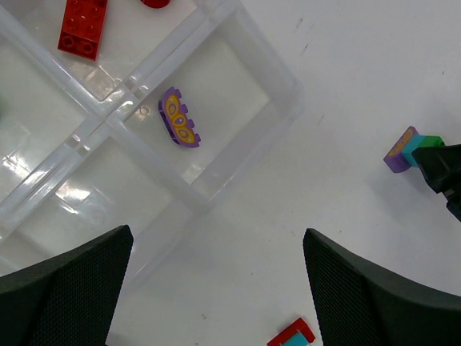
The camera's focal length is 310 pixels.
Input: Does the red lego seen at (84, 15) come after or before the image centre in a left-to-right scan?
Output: Before.
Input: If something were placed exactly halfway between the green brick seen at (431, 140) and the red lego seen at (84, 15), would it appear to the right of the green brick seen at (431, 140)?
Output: No.
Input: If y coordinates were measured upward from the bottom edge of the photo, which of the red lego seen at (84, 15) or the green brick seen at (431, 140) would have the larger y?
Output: The red lego.
